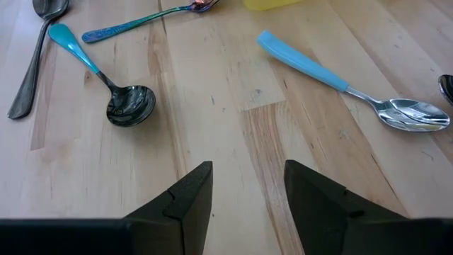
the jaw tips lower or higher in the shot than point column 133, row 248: higher
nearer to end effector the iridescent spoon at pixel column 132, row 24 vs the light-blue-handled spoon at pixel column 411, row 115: the light-blue-handled spoon
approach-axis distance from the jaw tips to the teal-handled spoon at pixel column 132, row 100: 3.3 inches
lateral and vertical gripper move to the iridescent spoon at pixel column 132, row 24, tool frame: left 4.6 inches; up 3.1 inches
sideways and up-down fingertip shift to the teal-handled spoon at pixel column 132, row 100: left 3.5 inches; up 0.6 inches
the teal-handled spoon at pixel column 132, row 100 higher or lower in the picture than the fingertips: higher
